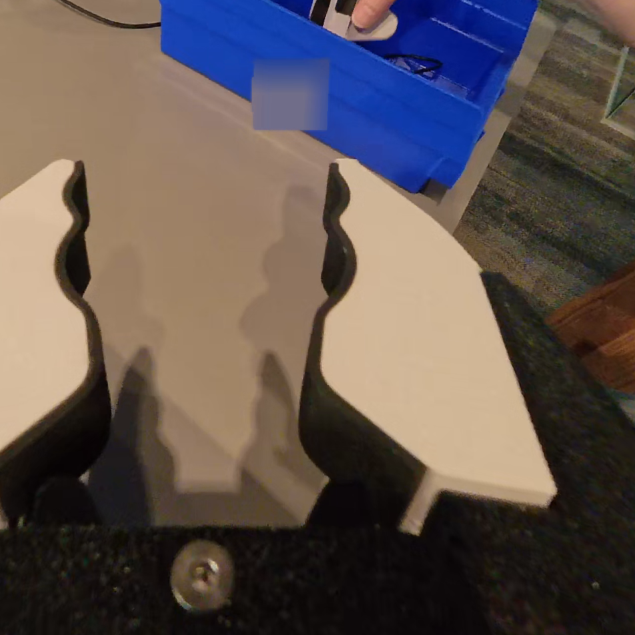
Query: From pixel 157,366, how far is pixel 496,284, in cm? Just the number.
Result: 25.4
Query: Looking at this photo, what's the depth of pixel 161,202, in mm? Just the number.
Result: 368
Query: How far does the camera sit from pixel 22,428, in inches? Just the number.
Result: 2.5
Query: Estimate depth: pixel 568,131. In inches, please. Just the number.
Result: 82.9
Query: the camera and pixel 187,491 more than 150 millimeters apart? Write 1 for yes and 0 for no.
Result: 1
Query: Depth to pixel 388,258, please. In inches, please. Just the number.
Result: 3.8
